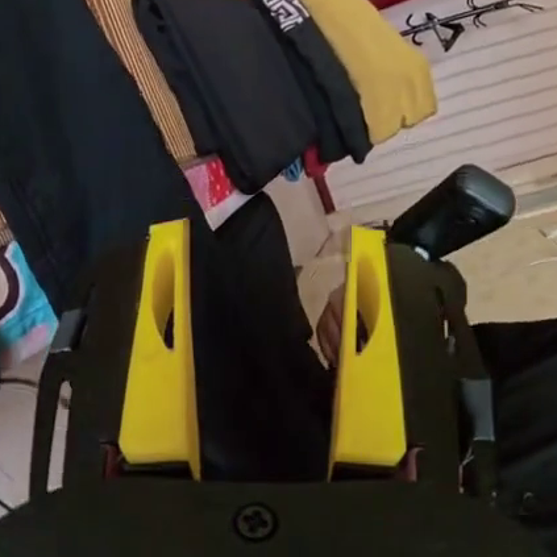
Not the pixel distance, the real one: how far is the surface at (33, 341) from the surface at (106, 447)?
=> About 297mm
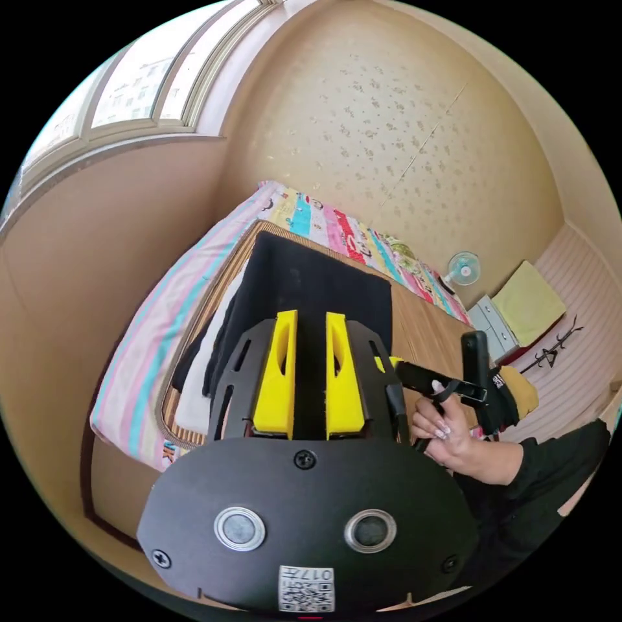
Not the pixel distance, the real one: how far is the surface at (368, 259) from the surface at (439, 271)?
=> About 1611mm
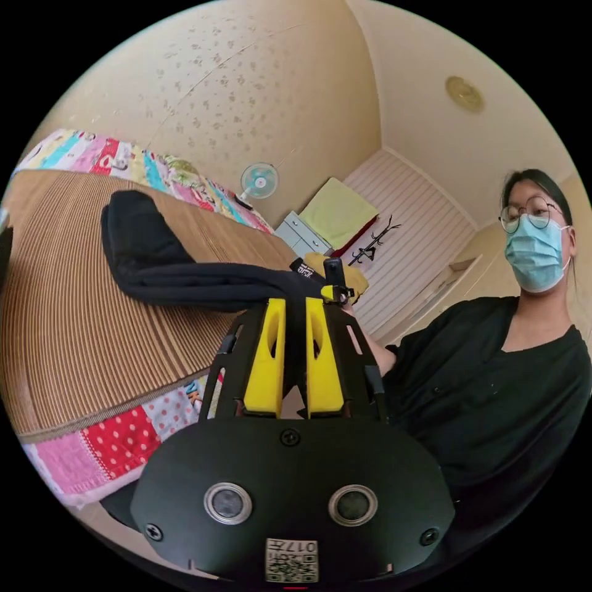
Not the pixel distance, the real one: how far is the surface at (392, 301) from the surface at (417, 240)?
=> About 1246mm
